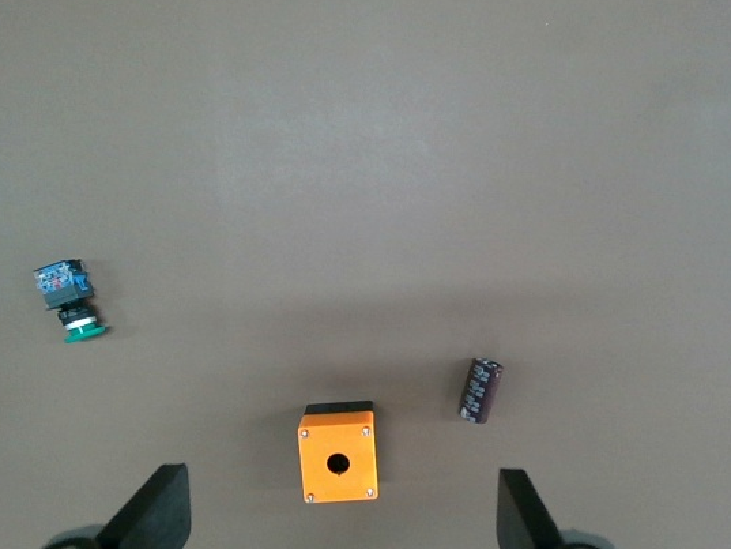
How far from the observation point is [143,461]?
0.570 metres

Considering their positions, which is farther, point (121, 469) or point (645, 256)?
point (121, 469)

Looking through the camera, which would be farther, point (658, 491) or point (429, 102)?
point (658, 491)

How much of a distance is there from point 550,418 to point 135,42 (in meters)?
0.567

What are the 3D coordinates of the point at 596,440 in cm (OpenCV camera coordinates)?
(25.3, 18.2, 56.1)

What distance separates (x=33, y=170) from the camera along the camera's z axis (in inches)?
20.95

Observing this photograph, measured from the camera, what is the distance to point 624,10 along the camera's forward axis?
0.505 meters

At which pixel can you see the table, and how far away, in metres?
(343, 538), 0.579 metres

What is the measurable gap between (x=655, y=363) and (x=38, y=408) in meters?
0.660

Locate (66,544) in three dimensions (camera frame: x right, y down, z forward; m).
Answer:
(-0.063, 0.056, 0.110)

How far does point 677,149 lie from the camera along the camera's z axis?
0.520 m

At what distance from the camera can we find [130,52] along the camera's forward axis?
0.516 m

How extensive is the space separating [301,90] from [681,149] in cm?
38.4

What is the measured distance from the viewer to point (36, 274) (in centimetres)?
51.7

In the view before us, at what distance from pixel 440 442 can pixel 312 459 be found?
0.478 ft

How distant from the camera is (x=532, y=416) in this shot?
558mm

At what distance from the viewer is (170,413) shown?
56.2 centimetres
